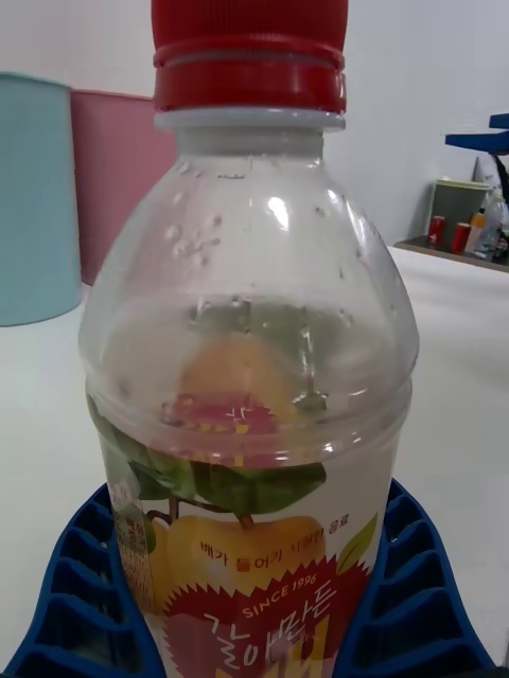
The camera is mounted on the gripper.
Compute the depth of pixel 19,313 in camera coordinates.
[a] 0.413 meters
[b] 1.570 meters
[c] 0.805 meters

a

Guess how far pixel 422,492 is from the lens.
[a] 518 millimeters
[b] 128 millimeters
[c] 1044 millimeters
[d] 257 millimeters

d

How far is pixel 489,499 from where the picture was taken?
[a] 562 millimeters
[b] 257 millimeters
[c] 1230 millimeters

b

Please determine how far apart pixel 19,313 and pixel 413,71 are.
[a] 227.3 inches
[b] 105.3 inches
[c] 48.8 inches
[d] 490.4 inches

c

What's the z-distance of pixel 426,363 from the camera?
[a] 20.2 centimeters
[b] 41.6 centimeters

b

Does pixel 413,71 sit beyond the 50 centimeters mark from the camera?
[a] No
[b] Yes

b

